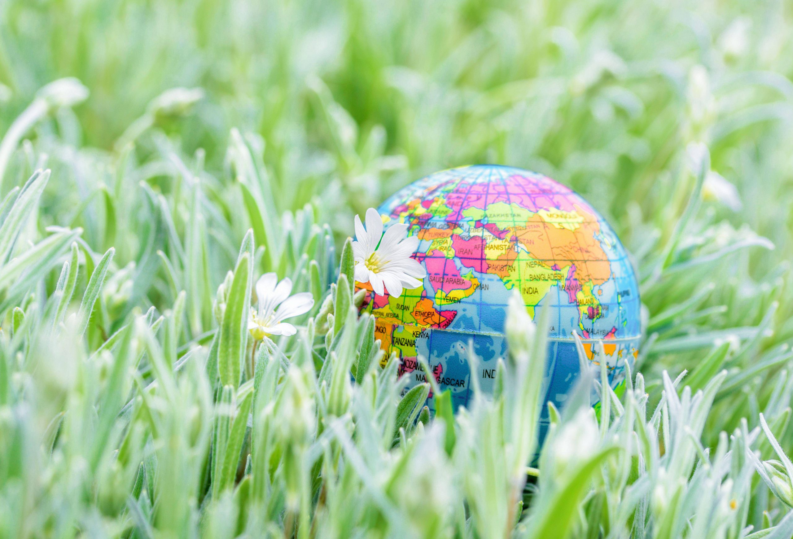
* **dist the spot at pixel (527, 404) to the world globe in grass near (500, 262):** 5.3 cm
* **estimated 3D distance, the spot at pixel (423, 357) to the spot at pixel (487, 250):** 3.1 cm
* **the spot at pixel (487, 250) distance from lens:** 20.4 cm
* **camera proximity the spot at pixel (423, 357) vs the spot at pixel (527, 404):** The spot at pixel (527, 404)
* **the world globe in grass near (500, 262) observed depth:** 20.2 cm
